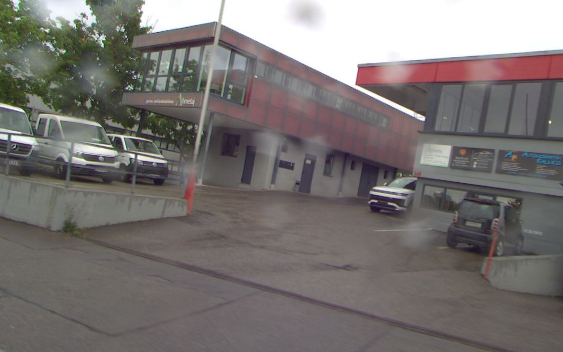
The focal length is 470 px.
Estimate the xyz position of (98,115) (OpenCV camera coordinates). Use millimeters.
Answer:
(-10806, -3429, 28263)

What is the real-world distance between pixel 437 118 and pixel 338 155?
10305 mm

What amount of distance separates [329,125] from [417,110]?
4970mm

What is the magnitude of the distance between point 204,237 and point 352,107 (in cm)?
1998

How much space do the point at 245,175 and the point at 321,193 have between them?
4850 millimetres

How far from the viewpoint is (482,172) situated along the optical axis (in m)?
16.5

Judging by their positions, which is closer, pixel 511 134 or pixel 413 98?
pixel 511 134

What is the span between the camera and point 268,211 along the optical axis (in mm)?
15560

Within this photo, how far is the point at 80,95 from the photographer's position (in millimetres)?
27279

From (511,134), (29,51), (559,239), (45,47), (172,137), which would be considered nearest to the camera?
(559,239)

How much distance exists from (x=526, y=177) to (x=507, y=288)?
6.11 metres

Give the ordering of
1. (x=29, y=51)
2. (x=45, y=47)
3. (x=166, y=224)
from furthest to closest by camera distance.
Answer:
(x=45, y=47)
(x=29, y=51)
(x=166, y=224)

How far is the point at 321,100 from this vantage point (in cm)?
2572

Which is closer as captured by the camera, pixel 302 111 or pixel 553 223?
pixel 553 223

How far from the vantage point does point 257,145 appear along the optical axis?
25.3m

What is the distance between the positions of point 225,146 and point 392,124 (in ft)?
37.0

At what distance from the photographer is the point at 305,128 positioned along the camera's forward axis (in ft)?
83.3

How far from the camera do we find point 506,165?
52.2 ft

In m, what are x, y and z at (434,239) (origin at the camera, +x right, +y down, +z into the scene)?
(5.05, 2.00, 15.16)

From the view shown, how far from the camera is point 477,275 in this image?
10.2 meters

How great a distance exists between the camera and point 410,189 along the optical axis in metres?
20.5

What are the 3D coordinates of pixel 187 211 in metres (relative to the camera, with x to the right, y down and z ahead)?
(-2.19, 0.80, 11.02)

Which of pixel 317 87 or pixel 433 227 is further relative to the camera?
pixel 317 87
